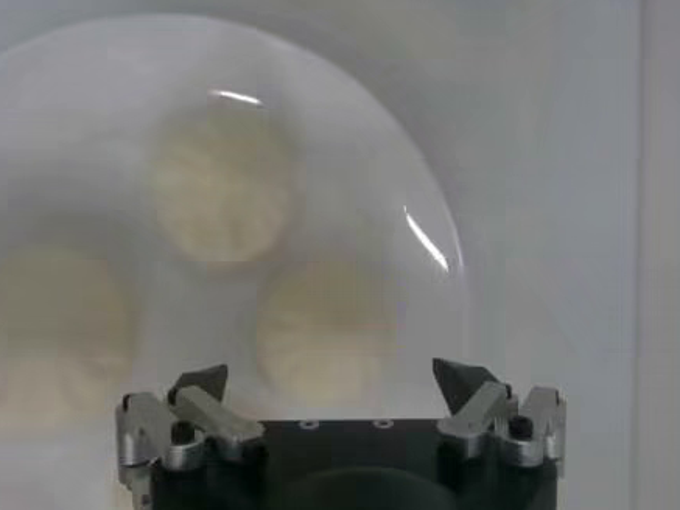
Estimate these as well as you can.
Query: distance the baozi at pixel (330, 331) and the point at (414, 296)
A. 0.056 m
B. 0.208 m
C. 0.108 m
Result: A.
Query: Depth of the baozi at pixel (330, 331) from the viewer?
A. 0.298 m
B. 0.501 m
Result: A.
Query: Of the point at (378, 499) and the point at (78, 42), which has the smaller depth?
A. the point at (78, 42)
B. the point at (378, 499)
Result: B.
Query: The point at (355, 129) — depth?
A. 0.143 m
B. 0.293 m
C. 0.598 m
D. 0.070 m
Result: B.
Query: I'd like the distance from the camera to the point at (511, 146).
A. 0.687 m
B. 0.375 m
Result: B.
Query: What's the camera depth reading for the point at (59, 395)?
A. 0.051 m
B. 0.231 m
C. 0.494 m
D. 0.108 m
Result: B.
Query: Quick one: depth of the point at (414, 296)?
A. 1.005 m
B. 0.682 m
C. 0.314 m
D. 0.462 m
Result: C.
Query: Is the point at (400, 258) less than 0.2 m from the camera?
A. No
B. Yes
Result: A.
